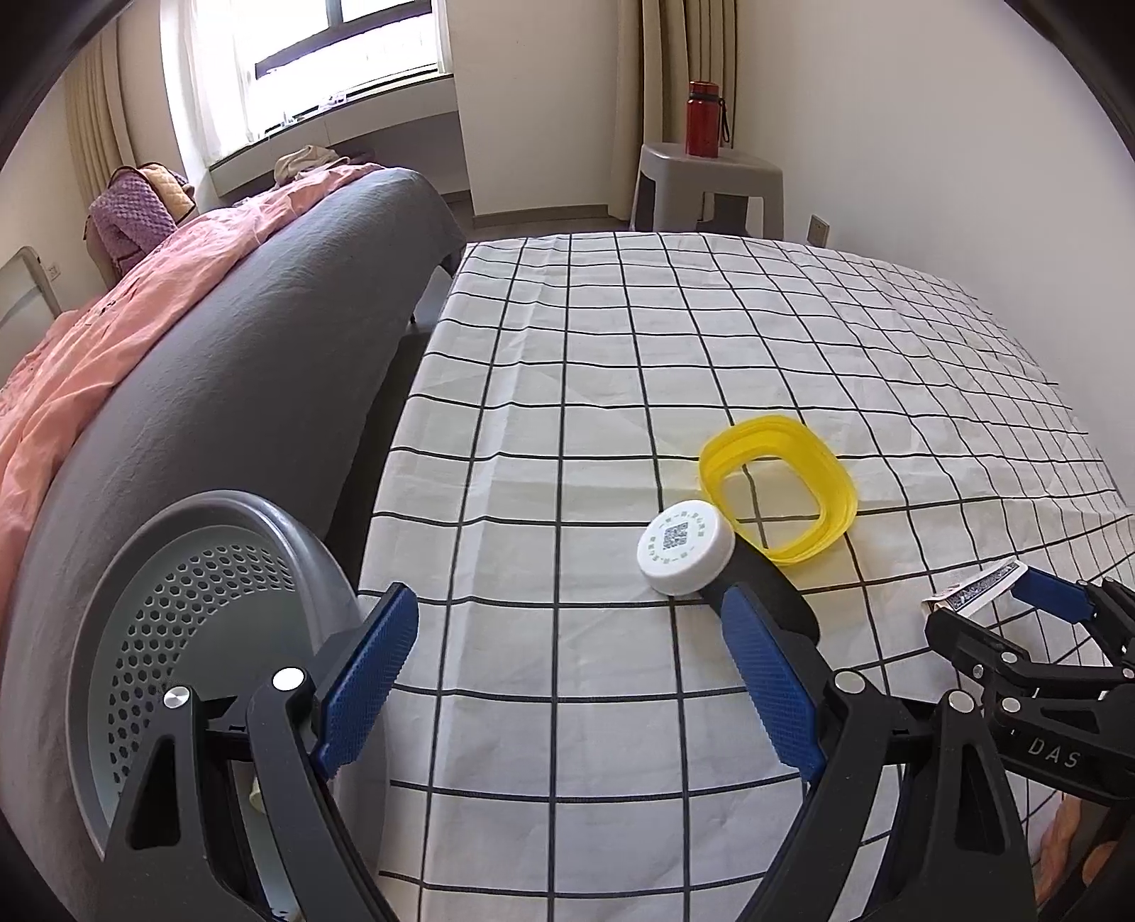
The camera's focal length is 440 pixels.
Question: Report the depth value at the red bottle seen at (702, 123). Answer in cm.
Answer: Roughly 65.8 centimeters from the viewpoint.

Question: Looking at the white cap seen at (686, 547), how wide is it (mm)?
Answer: I'd say 39 millimeters.

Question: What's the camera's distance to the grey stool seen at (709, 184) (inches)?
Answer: Roughly 27.6 inches.

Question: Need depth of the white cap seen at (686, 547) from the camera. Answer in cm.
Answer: Approximately 15.8 centimeters.

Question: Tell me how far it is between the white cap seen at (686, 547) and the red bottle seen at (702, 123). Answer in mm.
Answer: 963 millimeters or so.

